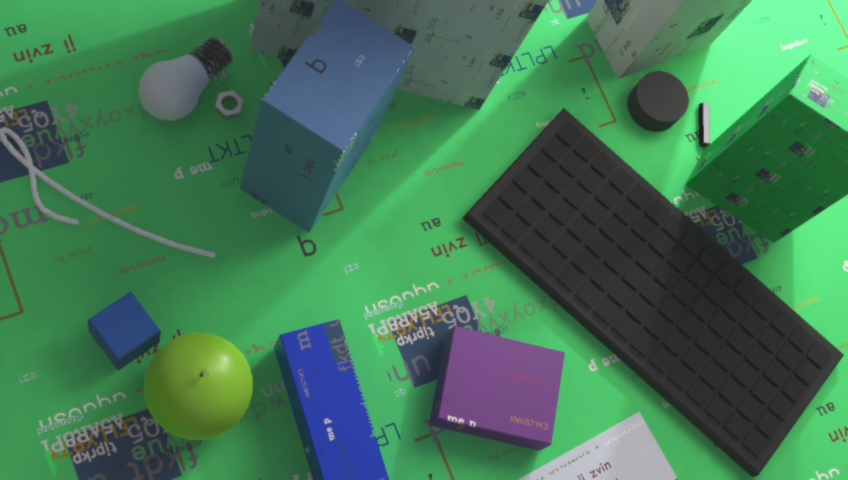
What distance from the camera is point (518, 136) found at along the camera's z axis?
1.04 meters

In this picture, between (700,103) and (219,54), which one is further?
(700,103)

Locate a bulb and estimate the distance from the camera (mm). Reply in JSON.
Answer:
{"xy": [182, 80], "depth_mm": 942}

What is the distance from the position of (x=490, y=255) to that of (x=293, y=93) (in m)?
0.24

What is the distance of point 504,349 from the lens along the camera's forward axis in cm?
94.5

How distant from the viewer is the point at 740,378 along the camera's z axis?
39.12 inches

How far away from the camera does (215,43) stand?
3.170ft

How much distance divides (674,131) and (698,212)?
0.239 feet

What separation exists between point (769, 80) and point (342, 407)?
48.9cm

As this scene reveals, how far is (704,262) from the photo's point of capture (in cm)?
101.9

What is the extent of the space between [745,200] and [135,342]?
0.49 meters

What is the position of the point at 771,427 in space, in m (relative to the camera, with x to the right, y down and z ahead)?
(0.269, 0.145, 0.986)

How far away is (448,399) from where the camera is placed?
924 mm

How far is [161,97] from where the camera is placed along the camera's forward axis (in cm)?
93.8

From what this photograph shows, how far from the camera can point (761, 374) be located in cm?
100.2

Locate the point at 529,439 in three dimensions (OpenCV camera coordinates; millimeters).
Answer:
(77, 145, 928)

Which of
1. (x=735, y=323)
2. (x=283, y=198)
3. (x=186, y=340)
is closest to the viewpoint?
(x=186, y=340)

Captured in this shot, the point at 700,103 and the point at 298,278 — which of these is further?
the point at 700,103
